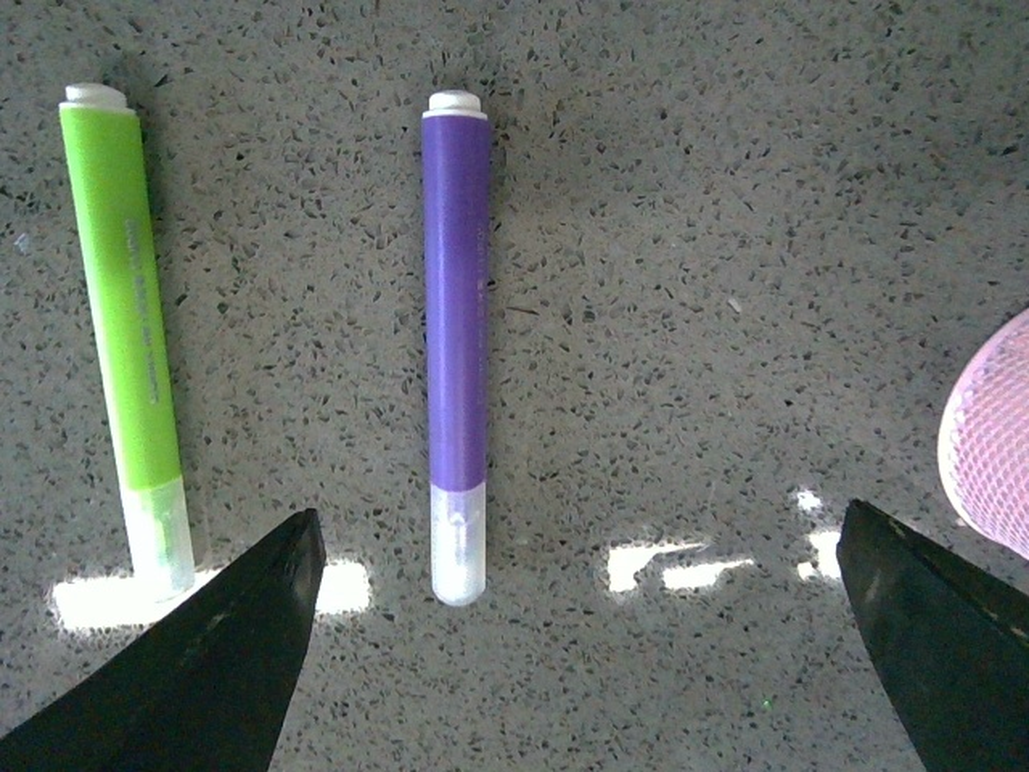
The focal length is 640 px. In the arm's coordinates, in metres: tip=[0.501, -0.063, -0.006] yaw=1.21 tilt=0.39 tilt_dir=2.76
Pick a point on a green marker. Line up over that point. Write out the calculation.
Green marker: at (98, 121)
Spot straight below the gripper: (540, 433)
Offset right in the image ≈ -0.104 m
Offset up in the image ≈ 0.074 m
Image right, in the arm's axes = (cos(yaw), sin(yaw)) = (cos(1.21), sin(1.21)) = (0.353, 0.936)
Image up, in the arm's axes = (-sin(yaw), cos(yaw)) = (-0.936, 0.353)
Move = offset right × image right + offset up × image up = -0.104 × (0.353, 0.936) + 0.074 × (-0.936, 0.353) = (-0.106, -0.071) m
Goal = tip + move = (0.501, -0.063) + (-0.106, -0.071) = (0.395, -0.134) m
Distance to move = √((-0.106)² + (-0.071)²) = 0.128 m
Lined up before moving (within 0.02 m)? 0.128 ≥ 0.02, so no
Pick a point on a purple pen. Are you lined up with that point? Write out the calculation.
Purple pen: at (455, 127)
Spot straight below the gripper: (540, 433)
Offset right in the image ≈ -0.024 m
Offset up in the image ≈ 0.075 m
Image right, in the arm's axes = (cos(yaw), sin(yaw)) = (cos(1.21), sin(1.21)) = (0.353, 0.936)
Image up, in the arm's axes = (-sin(yaw), cos(yaw)) = (-0.936, 0.353)
Move = offset right × image right + offset up × image up = -0.024 × (0.353, 0.936) + 0.075 × (-0.936, 0.353) = (-0.079, 0.004) m
Goal = tip + move = (0.501, -0.063) + (-0.079, 0.004) = (0.422, -0.059) m
Distance to move = √((-0.079)² + 0.004²) = 0.079 m
Lined up (within 0.02 m)? 0.079 ≥ 0.02, so no
